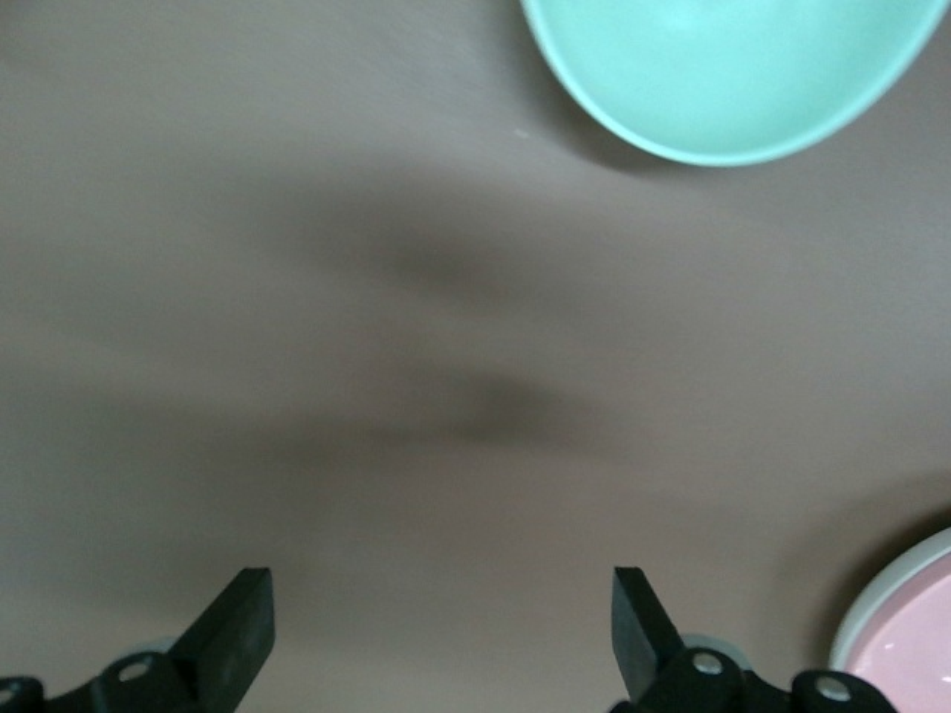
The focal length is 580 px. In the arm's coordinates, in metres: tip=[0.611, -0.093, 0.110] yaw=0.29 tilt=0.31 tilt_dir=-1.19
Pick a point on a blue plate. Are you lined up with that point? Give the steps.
Blue plate: at (708, 82)
Spot straight below the gripper: (450, 398)
Gap right in the image ≈ 0.104 m
Gap up in the image ≈ 0.134 m
Image right, in the arm's axes = (cos(yaw), sin(yaw)) = (cos(0.29), sin(0.29)) = (0.958, 0.286)
Image up, in the arm's axes = (-sin(yaw), cos(yaw)) = (-0.286, 0.958)
Move = gap right × image right + gap up × image up = 0.104 × (0.958, 0.286) + 0.134 × (-0.286, 0.958) = (0.061, 0.158) m
Goal = tip + move = (0.611, -0.093) + (0.061, 0.158) = (0.672, 0.065) m
Length of the move = √(0.061² + 0.158²) = 0.169 m
Lined up (within 0.02 m)? 0.169 ≥ 0.02, so no
